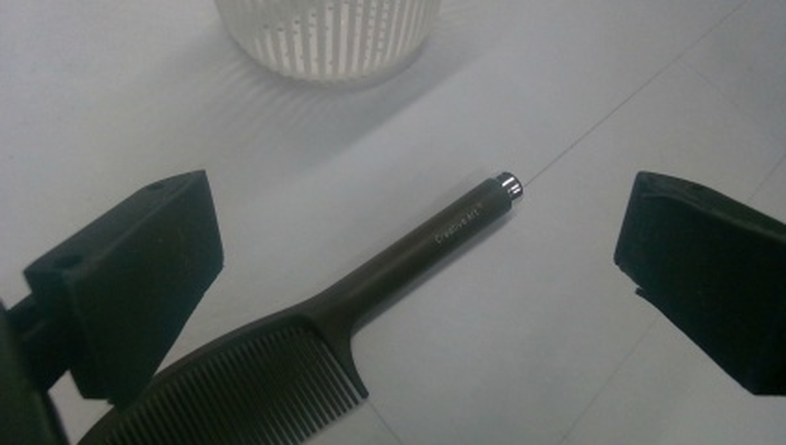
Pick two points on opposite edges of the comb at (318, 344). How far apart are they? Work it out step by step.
Real size ≈ 4.6 cm
Opposite edges: (295, 305), (354, 405)
Size in the image = √((354 − 295)² + (405 − 305)²) = 116 px
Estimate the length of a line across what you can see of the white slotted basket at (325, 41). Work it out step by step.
Real size ≈ 9.7 cm
Opposite edges: (238, 40), (421, 40)
Size in the image = 421 − 238 = 183 px
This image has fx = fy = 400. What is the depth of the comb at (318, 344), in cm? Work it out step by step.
Distance from the camera = focal length × real size ÷ size in the image = 400 × 4.6 ÷ 116 = 15.9 cm
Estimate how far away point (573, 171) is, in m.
0.225
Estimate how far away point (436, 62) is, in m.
0.241
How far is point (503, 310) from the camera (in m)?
0.188
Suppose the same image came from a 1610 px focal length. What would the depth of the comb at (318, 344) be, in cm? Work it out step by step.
Distance from the camera = focal length × real size ÷ size in the image = 1610 × 4.6 ÷ 116 = 63.8 cm
